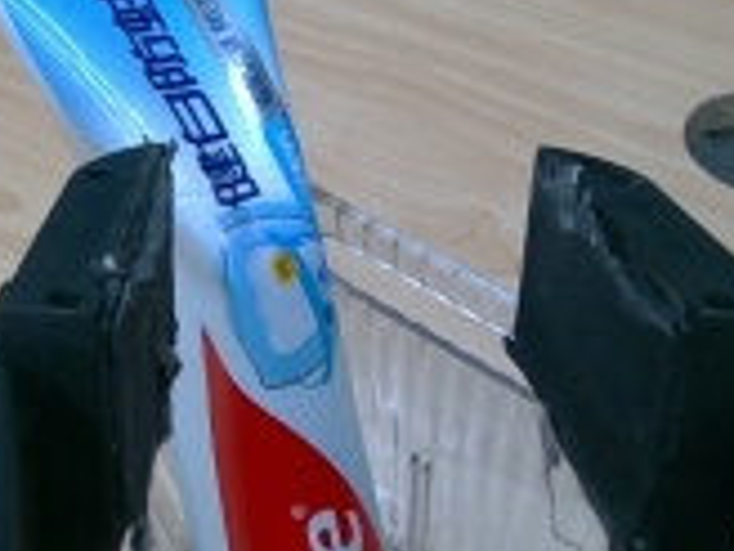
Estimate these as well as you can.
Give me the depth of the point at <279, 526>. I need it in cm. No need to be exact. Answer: 16cm.
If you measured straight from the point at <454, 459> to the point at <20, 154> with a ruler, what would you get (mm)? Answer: 220mm.
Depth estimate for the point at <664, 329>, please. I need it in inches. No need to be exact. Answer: 3in.
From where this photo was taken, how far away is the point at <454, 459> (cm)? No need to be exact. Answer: 20cm.
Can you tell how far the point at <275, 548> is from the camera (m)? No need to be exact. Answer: 0.16m.
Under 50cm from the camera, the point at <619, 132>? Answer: Yes.
